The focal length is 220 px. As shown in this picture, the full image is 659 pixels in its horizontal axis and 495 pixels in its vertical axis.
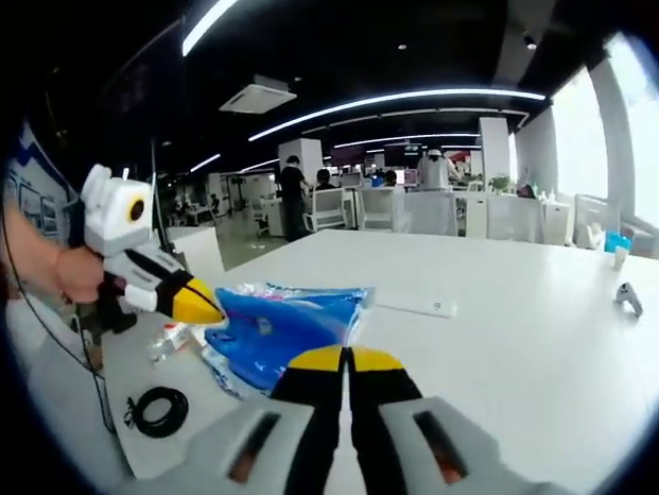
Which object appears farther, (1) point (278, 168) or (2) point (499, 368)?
(1) point (278, 168)

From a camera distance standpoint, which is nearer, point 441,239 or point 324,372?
point 324,372

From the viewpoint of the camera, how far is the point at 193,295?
0.17m

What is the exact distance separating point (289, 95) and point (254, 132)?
7.260 ft

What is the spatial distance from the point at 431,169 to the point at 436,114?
3088 mm

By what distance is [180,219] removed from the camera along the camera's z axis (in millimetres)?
4971

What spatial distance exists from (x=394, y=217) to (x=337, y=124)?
468.2 centimetres

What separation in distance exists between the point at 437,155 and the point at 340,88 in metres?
2.22

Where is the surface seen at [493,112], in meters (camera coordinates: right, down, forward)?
(3.543, -3.006, 3.188)

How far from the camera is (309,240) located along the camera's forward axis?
105.9 centimetres

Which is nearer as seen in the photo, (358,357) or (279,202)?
(358,357)

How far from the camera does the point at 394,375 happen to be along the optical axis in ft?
0.25

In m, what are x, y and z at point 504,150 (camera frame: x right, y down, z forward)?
(3.939, -2.243, 3.534)

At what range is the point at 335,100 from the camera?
3653mm

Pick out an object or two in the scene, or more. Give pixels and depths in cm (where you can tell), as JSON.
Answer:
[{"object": "coiled black cable", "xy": [154, 409]}, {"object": "long white power strip", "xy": [416, 303], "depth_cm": 44.9}]

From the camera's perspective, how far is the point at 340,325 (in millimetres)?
136

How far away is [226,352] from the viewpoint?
15.4cm

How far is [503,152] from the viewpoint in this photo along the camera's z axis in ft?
11.71
